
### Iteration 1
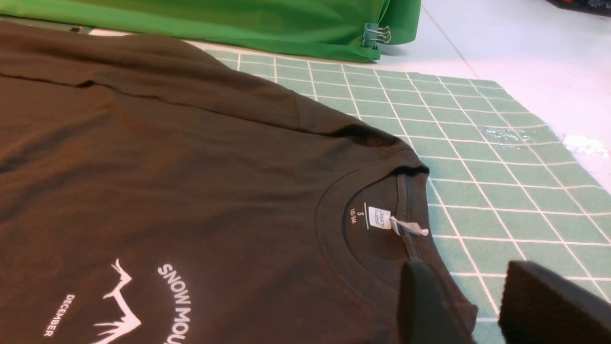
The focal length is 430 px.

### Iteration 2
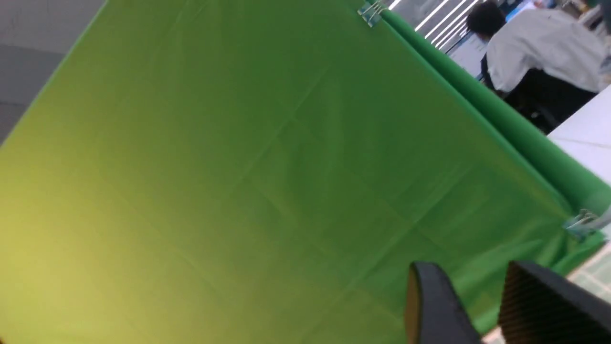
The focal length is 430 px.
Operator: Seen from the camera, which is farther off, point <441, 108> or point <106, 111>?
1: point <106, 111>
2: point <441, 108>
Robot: 1
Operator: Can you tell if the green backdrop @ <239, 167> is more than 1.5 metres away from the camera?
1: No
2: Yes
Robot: 1
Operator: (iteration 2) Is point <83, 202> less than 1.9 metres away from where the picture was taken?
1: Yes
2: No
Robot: 1
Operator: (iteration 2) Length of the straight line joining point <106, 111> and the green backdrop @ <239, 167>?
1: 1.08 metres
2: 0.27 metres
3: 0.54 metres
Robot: 2
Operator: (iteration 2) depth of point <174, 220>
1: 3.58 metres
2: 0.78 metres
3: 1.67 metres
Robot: 2
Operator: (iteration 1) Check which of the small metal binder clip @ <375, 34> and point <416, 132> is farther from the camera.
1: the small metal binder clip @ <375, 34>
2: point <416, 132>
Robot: 1
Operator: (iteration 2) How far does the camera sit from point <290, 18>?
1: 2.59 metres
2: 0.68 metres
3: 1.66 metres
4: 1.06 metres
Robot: 2
